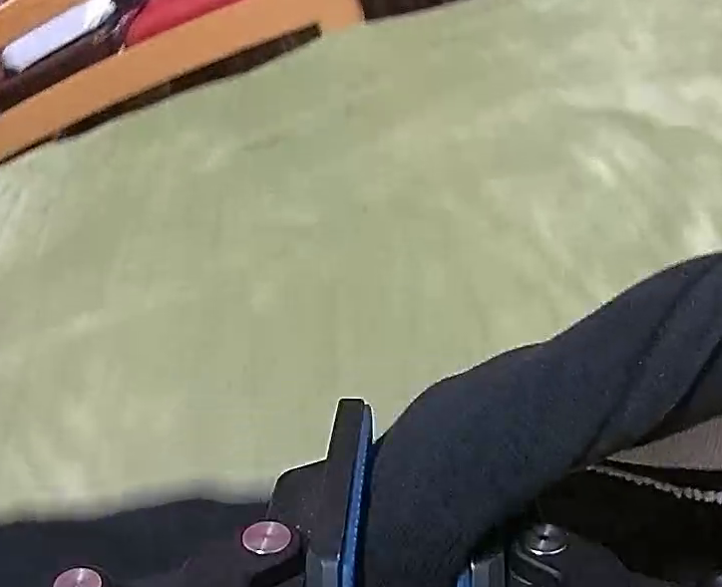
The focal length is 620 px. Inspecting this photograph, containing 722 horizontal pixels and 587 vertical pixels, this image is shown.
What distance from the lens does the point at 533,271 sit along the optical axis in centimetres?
39.5

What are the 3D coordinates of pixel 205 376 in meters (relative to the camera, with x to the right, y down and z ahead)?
(-0.109, 0.058, 0.422)

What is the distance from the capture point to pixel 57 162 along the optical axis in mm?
770

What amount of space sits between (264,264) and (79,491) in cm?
22.8

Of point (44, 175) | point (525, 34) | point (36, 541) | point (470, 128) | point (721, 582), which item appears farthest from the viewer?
point (44, 175)

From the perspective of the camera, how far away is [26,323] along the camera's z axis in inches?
21.60

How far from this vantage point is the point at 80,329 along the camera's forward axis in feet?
1.680

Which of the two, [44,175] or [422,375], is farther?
[44,175]

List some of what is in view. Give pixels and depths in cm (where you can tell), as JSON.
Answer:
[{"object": "black pants", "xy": [693, 382]}, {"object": "green bed", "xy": [394, 202], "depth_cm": 49.3}]

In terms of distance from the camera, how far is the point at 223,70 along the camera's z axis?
31.07 inches

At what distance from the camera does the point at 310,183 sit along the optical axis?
54.8 centimetres

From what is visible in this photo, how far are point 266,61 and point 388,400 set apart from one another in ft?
1.902

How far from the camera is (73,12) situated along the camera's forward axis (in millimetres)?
1458

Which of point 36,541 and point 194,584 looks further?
point 36,541

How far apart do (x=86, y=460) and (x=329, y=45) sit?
0.577 m

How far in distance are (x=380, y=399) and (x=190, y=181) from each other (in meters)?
0.366

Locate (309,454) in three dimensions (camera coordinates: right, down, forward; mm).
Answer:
(-30, 94, 349)

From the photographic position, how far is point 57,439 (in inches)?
16.62
